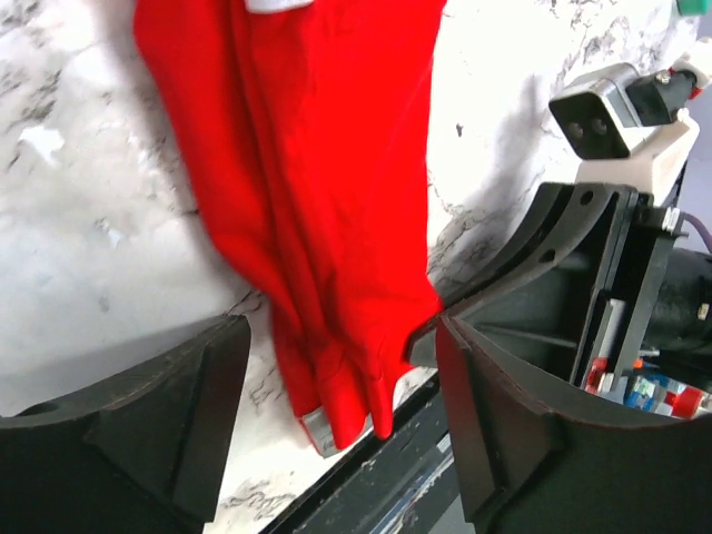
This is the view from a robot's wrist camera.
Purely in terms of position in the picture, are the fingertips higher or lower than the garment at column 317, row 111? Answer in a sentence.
The fingertips are lower in the picture.

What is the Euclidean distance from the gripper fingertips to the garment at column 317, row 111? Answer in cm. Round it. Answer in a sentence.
I'd put it at 7 cm.

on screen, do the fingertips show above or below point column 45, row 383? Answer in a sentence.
In the image, the fingertips are above point column 45, row 383.

